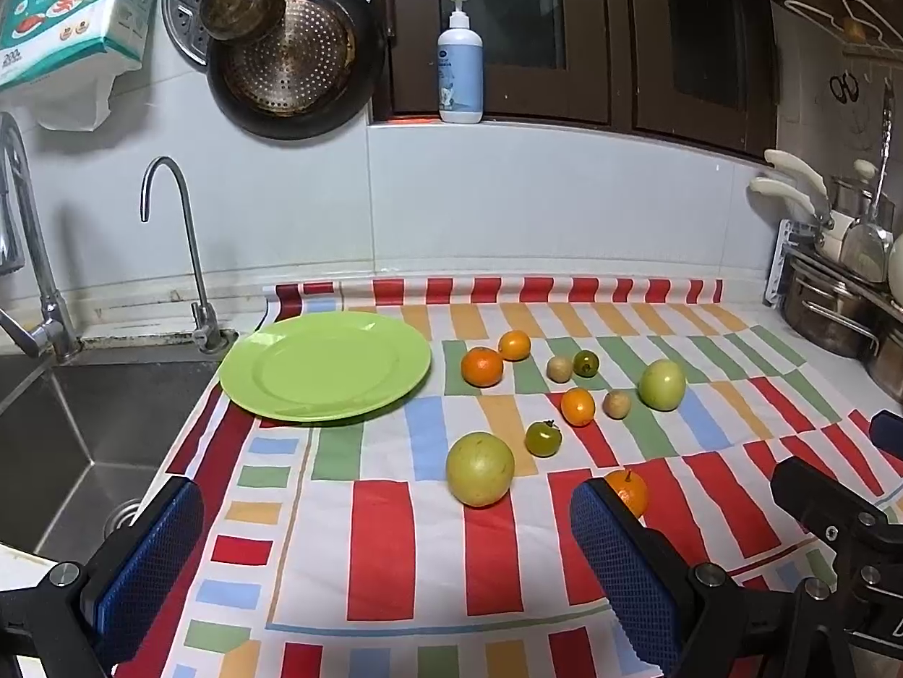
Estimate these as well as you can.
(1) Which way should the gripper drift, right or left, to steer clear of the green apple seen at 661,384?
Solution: left
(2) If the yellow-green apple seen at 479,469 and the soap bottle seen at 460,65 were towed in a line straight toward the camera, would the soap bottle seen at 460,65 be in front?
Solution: no
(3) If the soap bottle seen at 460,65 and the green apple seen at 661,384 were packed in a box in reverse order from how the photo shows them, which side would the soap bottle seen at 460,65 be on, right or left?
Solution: right
